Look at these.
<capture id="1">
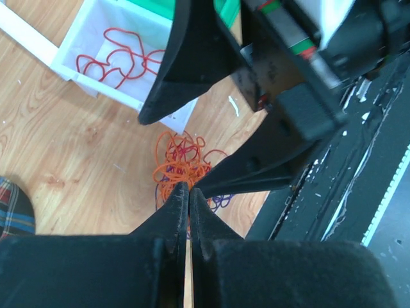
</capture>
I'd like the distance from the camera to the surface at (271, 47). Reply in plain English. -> The range from the camera to the surface at (271, 47) is 4.6 inches.
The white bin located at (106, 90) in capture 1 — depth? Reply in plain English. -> The photo places the white bin located at (106, 90) in capture 1 at a depth of 13.1 inches.
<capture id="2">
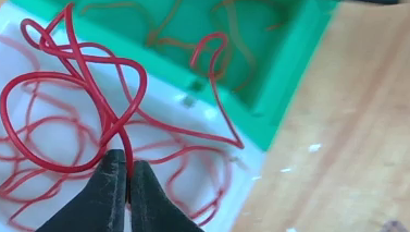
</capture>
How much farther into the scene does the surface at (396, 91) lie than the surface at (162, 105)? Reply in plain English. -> Seen from the camera, the surface at (396, 91) lies further off than the surface at (162, 105) by about 3.6 inches.
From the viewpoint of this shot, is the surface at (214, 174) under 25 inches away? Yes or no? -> yes
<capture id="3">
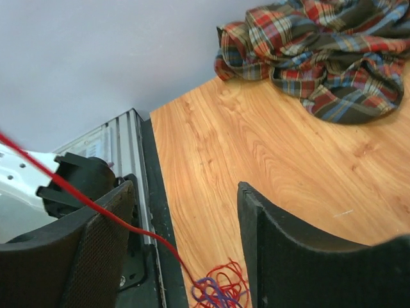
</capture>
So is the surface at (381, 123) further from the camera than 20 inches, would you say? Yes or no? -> no
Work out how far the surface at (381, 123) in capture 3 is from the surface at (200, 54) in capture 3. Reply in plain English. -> distance from the surface at (381, 123) in capture 3 to the surface at (200, 54) in capture 3 is roughly 15.0 inches
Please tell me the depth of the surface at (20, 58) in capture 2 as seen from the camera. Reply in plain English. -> The estimated depth of the surface at (20, 58) in capture 2 from the camera is 11.1 inches.
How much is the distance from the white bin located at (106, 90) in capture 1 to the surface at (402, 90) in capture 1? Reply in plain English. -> The 3D distance between the white bin located at (106, 90) in capture 1 and the surface at (402, 90) in capture 1 comes to 17.5 inches.
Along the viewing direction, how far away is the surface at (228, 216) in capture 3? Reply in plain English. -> By my estimate, the surface at (228, 216) in capture 3 is 15.0 inches from the camera.
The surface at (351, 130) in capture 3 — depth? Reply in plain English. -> In camera coordinates, the surface at (351, 130) in capture 3 has a depth of 15.3 inches.
